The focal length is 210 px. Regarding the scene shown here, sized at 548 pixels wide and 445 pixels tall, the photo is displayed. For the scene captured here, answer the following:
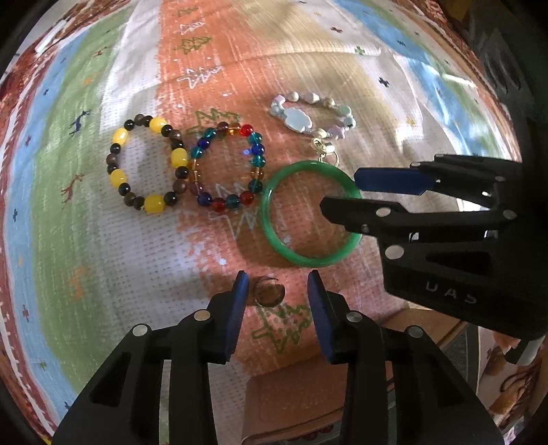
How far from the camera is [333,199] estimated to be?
11.8 centimetres

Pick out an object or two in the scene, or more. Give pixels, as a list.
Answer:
- small ring [268, 296]
- multicoloured glass bead bracelet [246, 129]
- colourful woven cloth [86, 240]
- pastel charm bracelet [298, 120]
- green bangle [308, 262]
- yellow-and-dark bead bracelet [179, 157]

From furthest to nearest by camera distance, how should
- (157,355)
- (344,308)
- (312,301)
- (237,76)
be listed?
1. (237,76)
2. (312,301)
3. (344,308)
4. (157,355)

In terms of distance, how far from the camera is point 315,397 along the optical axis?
0.076 m

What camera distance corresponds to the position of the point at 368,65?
0.577ft

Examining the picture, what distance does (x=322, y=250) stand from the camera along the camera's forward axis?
13.8cm

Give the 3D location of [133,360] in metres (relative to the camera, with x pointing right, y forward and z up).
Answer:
(-0.049, 0.048, -0.046)

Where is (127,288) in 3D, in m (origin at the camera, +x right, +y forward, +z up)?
(-0.099, 0.109, -0.041)

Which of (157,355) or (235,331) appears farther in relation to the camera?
(235,331)

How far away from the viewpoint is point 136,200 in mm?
117

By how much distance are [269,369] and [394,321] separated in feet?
0.311

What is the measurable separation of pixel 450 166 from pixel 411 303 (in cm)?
10.8

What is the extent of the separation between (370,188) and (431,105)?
0.623ft

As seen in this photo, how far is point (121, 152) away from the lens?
12.5cm

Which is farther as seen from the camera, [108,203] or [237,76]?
[237,76]

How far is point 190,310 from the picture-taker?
0.115 metres

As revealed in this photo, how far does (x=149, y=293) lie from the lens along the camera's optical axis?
0.111 metres

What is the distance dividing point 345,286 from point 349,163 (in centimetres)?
9.2
